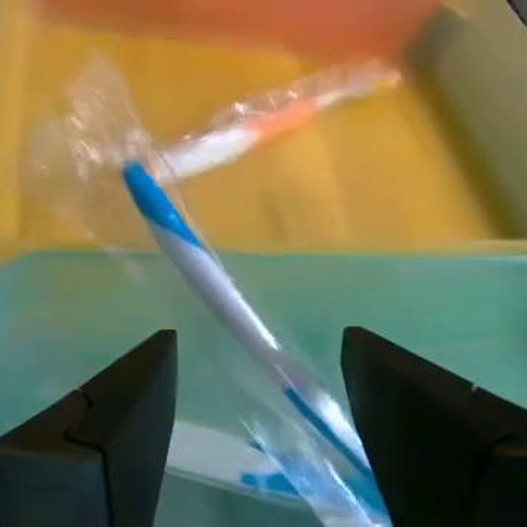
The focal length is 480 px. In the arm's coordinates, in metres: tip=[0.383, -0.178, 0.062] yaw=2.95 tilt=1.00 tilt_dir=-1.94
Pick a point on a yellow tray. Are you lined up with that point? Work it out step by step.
Yellow tray: pixel (466, 163)
Spot straight below the gripper: (206, 420)
Offset right in the picture ~ 0.146 m
Offset up in the picture ~ 0.155 m
Picture right, in the arm's axes = (cos(yaw), sin(yaw)) = (cos(2.95), sin(2.95)) = (-0.982, 0.190)
Picture up, in the arm's axes = (-sin(yaw), cos(yaw)) = (-0.190, -0.982)
Move = offset right * picture right + offset up * picture up = 0.146 * (-0.982, 0.190) + 0.155 * (-0.190, -0.982) = (-0.173, -0.124) m
New position = tip + move = (0.383, -0.178) + (-0.173, -0.124) = (0.210, -0.302) m
Distance to move = sqrt((-0.173)**2 + (-0.124)**2) = 0.213 m
Lined up (within 0.02 m)? 0.213 >= 0.02, so no
